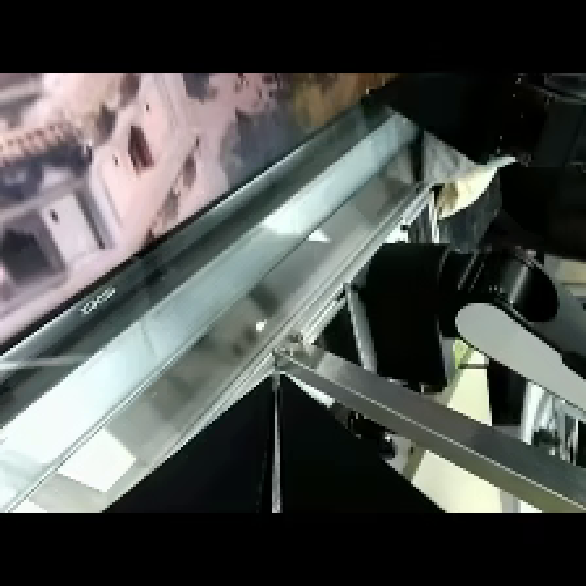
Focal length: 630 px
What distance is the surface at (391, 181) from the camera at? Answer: 68.8 centimetres
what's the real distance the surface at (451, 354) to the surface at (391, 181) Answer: 20.3 centimetres
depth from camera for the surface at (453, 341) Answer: 61.4 centimetres
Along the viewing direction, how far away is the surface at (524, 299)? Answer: 56.8 centimetres
